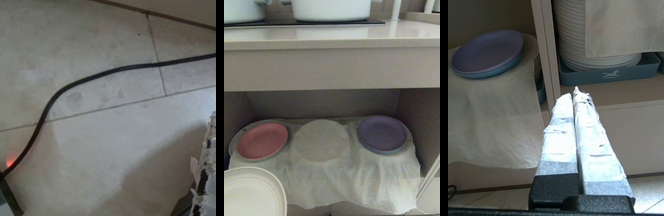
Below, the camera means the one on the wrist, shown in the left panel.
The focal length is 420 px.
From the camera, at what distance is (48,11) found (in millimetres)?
815

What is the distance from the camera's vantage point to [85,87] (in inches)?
31.85

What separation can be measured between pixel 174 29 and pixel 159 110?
6.15 inches

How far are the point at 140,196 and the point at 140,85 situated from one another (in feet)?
0.684

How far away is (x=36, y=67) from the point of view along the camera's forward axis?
813 millimetres

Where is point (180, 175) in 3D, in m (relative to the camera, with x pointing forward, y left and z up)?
(0.798, -0.138, -0.129)

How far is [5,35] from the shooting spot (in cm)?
81.6

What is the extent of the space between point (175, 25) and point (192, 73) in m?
0.095

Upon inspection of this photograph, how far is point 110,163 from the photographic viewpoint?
80.2cm

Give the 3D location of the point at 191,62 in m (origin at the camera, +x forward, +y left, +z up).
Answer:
(0.805, -0.160, 0.088)

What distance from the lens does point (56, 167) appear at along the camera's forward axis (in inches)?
31.69

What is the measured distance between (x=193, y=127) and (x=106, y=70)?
7.61 inches

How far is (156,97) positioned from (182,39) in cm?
12.0

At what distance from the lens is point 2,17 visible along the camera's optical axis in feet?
2.679

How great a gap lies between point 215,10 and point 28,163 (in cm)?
42.5

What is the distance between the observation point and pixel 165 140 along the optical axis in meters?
0.801

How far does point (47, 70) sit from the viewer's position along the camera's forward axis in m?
0.812

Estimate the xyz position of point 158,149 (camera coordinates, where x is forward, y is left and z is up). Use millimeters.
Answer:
(800, -96, -78)
